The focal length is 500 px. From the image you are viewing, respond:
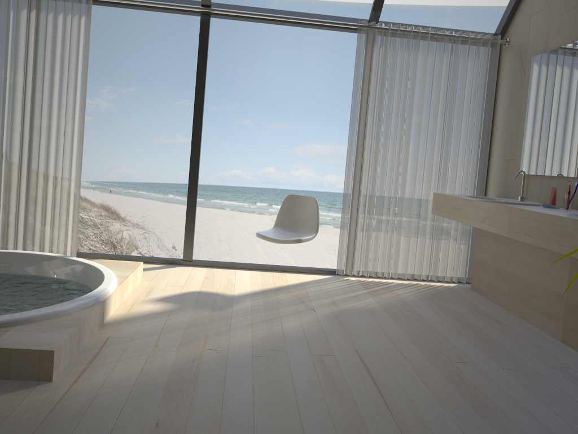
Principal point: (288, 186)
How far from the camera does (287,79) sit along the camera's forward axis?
14.3 meters

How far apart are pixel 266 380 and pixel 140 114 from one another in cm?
1249

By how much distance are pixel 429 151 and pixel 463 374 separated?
2.18 m

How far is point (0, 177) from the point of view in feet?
12.7

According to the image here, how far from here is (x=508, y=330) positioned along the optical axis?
122 inches

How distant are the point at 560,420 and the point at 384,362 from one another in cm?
76

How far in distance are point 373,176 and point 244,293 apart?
4.82ft

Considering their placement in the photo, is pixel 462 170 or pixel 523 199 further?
pixel 462 170

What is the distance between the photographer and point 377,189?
13.6ft

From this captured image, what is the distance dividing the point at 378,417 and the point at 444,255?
99.7 inches

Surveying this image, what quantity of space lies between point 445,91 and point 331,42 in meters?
10.6

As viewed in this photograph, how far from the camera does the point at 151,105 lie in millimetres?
13709

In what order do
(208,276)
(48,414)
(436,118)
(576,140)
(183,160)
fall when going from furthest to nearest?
(183,160) > (436,118) > (208,276) > (576,140) > (48,414)

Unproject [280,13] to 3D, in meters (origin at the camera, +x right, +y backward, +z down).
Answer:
(-0.07, -4.07, -1.41)

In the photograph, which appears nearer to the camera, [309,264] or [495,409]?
[495,409]

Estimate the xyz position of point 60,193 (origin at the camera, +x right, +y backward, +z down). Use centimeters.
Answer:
(-178, -389, 5)

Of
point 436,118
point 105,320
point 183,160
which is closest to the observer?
point 105,320

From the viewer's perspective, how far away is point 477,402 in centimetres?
208

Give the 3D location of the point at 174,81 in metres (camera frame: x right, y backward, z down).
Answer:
(-3.18, -13.85, -2.92)

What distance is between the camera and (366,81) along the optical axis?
13.3 ft

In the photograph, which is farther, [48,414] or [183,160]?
[183,160]

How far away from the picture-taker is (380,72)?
411cm

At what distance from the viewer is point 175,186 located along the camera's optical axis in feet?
46.1
